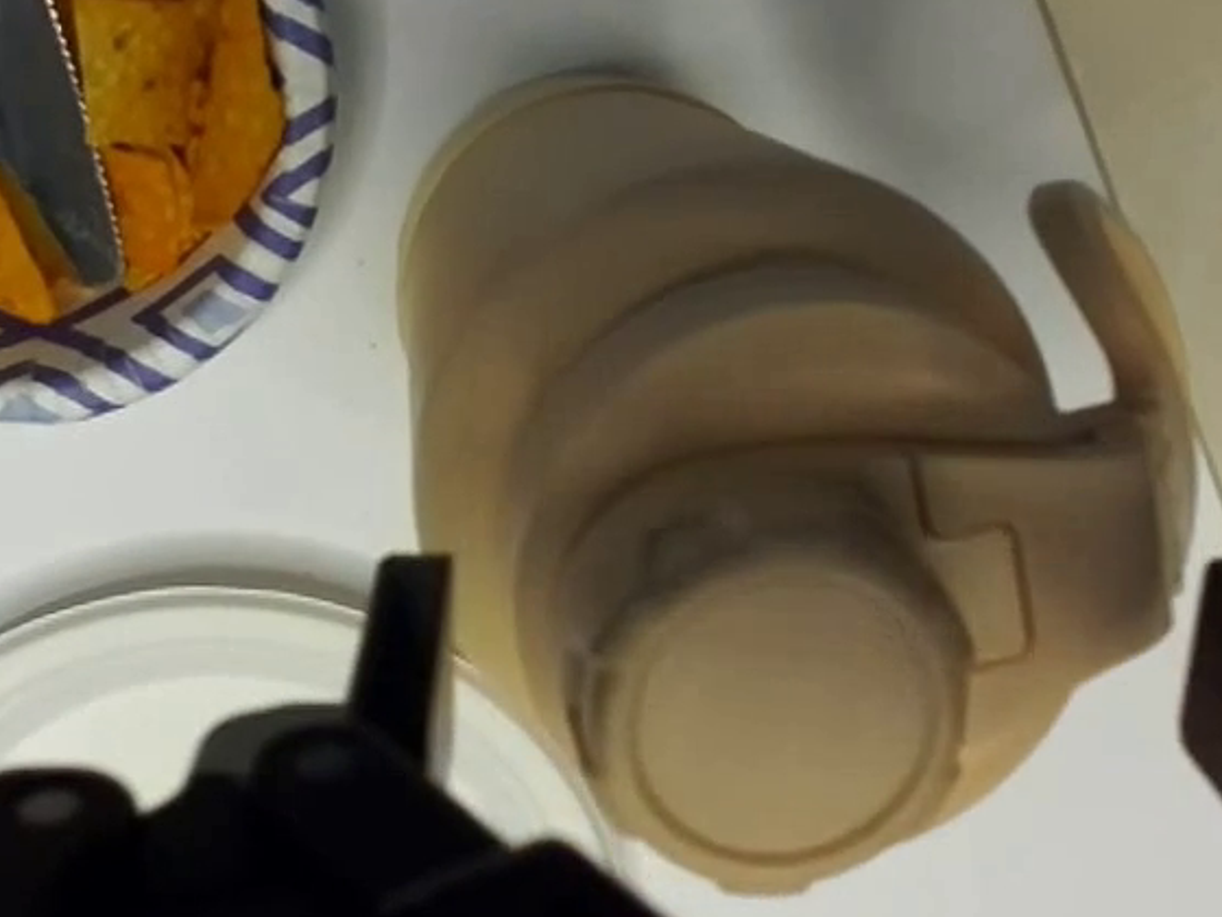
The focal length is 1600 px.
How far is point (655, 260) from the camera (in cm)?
20.0
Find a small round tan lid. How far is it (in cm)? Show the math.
Pixel: (764, 688)
Edge pixels: (569, 681), (961, 715)
Span in pixels = √((961 − 569)² + (715 − 681)²) = 393 px
Real span ≈ 3.9 cm
Depth = focal length × real span / span in pixels = 1600 × 3.9 / 393 = 15.9 cm
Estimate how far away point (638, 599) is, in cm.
15.8
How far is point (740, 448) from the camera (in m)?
0.174
